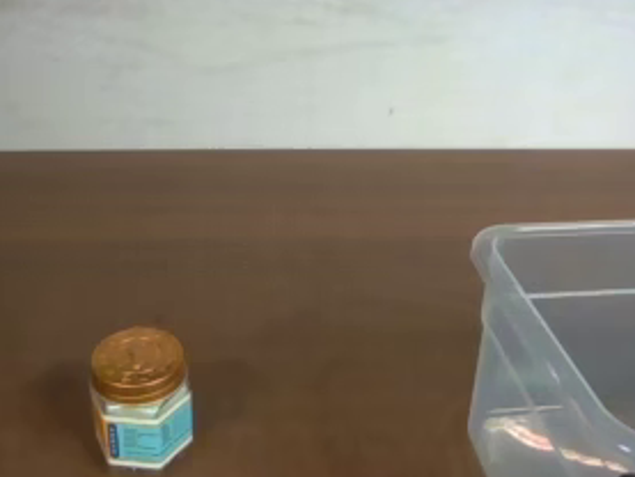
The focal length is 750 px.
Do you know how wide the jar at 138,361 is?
The jar at 138,361: about 4.1 centimeters.
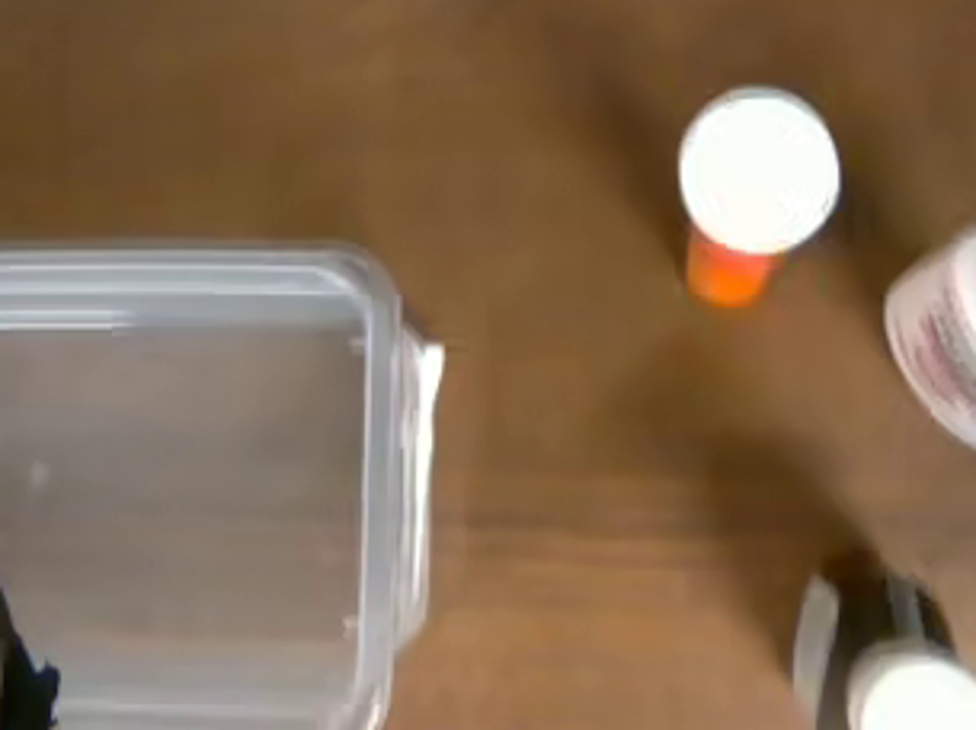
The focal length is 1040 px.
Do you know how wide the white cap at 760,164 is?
The white cap at 760,164: about 3.4 centimeters.
